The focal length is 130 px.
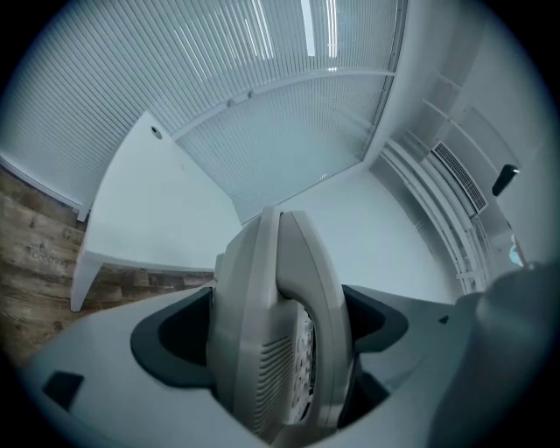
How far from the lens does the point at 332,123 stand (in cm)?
81.9

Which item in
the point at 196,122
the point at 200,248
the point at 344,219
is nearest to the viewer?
the point at 200,248

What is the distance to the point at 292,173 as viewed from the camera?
3.789 feet

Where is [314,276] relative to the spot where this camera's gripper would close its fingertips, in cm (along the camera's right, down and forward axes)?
(1.4, -1.8, -2.9)

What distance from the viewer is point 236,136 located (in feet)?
2.101

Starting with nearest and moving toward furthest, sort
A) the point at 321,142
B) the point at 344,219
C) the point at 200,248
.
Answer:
the point at 200,248 < the point at 321,142 < the point at 344,219

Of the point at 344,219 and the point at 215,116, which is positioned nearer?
the point at 215,116

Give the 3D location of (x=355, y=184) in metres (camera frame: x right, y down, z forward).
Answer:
(0.977, -0.514, 1.544)

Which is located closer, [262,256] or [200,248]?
[262,256]

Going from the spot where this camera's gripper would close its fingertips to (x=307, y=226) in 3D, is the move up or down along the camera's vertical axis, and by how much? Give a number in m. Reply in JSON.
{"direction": "up", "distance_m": 0.051}

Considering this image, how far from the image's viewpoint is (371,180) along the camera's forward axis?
156.2 cm

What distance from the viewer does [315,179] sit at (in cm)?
141.2

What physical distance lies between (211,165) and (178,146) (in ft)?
0.763

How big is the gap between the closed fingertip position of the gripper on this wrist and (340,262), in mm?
1410

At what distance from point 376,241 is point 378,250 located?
0.104 metres

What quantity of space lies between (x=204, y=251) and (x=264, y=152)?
740mm

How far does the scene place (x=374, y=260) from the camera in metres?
1.292

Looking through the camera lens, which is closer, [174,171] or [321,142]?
[174,171]

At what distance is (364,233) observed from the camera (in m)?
1.374

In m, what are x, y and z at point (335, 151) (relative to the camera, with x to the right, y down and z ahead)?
(0.531, -0.694, 1.129)

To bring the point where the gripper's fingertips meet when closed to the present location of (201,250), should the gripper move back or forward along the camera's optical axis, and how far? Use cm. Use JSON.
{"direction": "forward", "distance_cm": 25.6}

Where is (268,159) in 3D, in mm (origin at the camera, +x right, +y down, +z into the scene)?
(-88, -462, 895)

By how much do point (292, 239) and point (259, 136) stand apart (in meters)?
0.826

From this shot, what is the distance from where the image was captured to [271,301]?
82 millimetres

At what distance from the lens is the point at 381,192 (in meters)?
1.508

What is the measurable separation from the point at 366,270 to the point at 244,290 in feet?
5.295

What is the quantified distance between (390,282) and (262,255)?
185.1 centimetres
